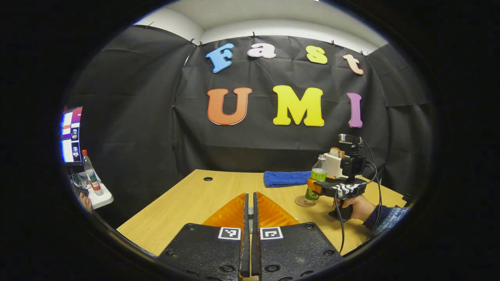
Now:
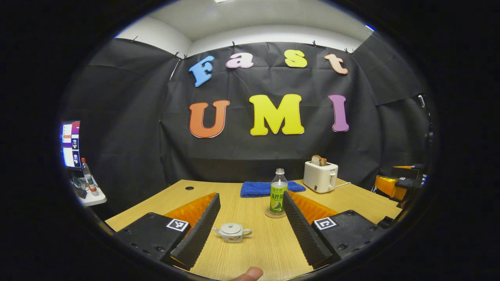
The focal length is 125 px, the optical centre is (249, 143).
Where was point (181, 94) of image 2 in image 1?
[198, 80]
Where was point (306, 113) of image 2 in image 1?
[326, 107]
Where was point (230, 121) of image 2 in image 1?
[252, 109]
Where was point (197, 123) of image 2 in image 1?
[216, 110]
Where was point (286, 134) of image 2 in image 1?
[307, 125]
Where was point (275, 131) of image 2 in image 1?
[297, 122]
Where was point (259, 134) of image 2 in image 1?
[282, 124]
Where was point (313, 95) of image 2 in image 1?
[332, 91]
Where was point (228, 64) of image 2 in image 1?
[249, 52]
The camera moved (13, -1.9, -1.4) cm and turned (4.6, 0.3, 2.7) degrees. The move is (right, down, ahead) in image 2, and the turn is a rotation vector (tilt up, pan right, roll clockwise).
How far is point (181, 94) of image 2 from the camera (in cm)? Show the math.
In image 1: (198, 80)
Lens distortion: too large to triangulate
Depth by eye ≈ 84.2 cm
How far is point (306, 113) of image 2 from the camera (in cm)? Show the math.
In image 1: (326, 107)
Lens distortion: too large to triangulate
Depth by eye ≈ 72.3 cm
